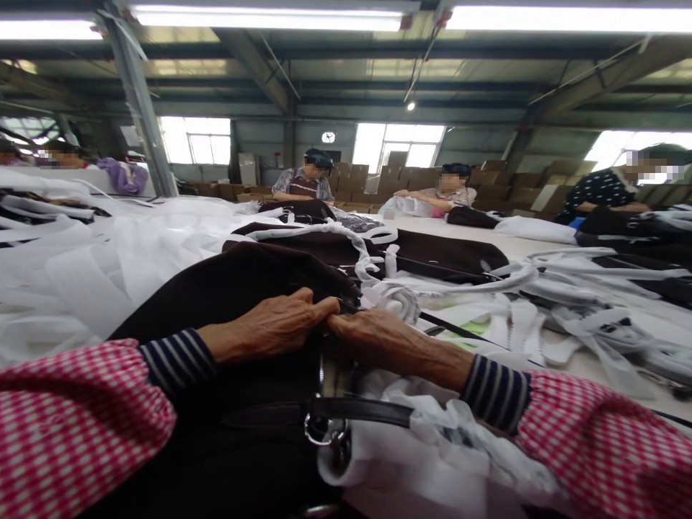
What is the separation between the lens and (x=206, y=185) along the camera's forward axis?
19.657 feet

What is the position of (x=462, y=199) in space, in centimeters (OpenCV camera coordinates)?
(81.2, -56.4, 167.2)

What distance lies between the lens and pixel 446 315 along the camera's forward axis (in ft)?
1.444

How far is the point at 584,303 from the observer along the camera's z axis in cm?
44.1

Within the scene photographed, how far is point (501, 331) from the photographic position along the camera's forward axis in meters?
0.399

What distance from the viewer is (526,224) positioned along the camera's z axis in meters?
1.324

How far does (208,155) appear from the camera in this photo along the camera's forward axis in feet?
20.001

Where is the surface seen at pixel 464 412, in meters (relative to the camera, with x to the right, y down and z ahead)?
(0.076, 0.131, 0.156)

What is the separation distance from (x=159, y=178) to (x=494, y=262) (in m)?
1.631

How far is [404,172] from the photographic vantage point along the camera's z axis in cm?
485.5

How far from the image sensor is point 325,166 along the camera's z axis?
4.984ft

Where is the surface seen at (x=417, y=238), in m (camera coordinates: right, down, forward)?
(0.208, -0.084, 0.692)

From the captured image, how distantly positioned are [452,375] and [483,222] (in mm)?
1419

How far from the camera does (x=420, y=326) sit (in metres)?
0.392
